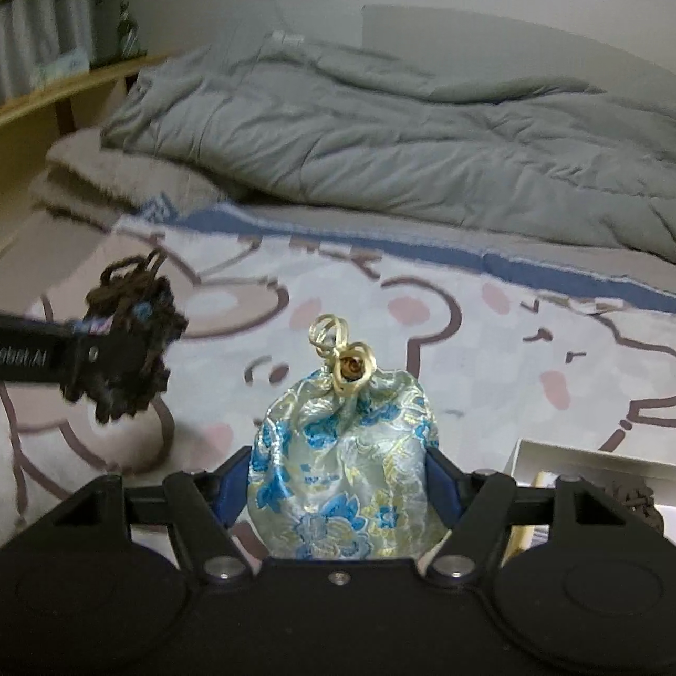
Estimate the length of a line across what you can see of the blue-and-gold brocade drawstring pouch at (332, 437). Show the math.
Real span: about 6.2 cm
Endpoints: (256, 437), (437, 437)
Apparent span = 437 - 256 = 181 px
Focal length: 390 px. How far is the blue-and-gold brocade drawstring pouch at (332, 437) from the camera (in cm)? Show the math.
Depth = focal length * real span / apparent span = 390 * 6.2 / 181 = 13.4 cm
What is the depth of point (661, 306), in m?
0.393
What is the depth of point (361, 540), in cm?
11.3
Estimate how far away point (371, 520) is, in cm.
11.4
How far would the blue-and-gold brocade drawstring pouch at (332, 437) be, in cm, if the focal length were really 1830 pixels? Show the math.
Depth = focal length * real span / apparent span = 1830 * 6.2 / 181 = 62.7 cm
